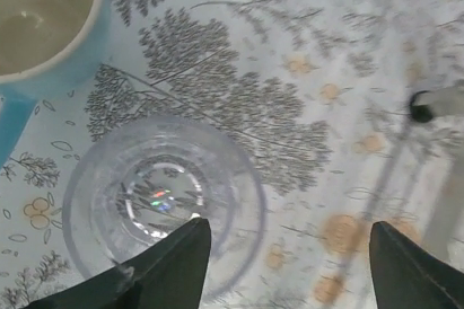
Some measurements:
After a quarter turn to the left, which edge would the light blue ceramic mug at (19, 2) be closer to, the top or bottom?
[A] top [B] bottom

[B]

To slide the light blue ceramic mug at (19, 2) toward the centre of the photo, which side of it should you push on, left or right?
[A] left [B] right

[A]

